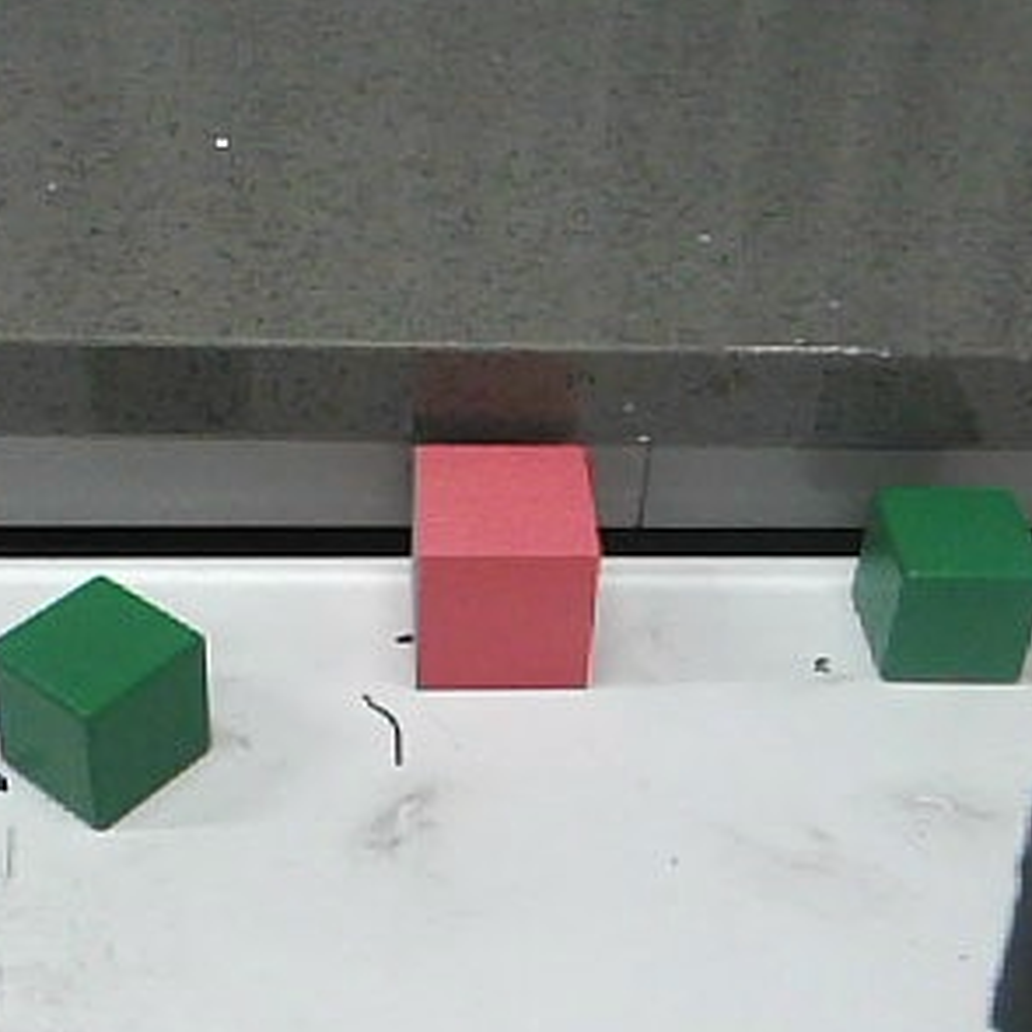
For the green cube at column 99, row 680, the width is 71 millimeters.
